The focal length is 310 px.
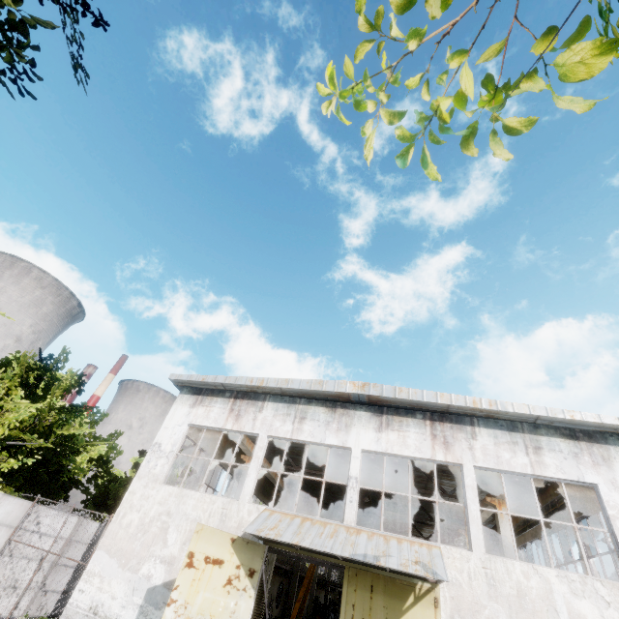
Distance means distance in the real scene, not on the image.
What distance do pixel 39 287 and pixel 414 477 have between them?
85.9 m

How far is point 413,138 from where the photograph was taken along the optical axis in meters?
2.13

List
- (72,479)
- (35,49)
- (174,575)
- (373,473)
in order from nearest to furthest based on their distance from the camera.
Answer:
1. (35,49)
2. (174,575)
3. (72,479)
4. (373,473)

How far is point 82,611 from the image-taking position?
1052cm

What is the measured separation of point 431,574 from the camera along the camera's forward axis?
843 centimetres

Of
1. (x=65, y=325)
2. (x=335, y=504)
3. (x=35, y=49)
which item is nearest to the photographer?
(x=35, y=49)

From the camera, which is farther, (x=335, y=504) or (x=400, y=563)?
(x=335, y=504)

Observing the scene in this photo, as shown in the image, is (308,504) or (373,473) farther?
(308,504)

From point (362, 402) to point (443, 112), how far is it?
13342mm

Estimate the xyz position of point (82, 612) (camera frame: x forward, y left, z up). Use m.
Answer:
(10.50, 7.69, -10.29)

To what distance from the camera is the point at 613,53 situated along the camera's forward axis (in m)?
1.56

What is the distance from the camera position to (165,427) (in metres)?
14.8

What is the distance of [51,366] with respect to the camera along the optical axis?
14.8 m

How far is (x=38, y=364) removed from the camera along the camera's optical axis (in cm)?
1505

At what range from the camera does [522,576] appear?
30.1ft

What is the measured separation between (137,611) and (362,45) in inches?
612

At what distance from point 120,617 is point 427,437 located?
12231 millimetres

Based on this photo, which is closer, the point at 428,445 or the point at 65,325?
the point at 428,445

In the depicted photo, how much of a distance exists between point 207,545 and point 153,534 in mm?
3719

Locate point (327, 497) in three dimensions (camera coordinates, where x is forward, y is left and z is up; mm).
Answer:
(29047, -1679, -17655)

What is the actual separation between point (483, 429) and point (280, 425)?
27.1 ft

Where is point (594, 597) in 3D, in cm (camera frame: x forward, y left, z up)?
(864, -795, -803)

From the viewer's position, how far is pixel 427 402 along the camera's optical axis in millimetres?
12766
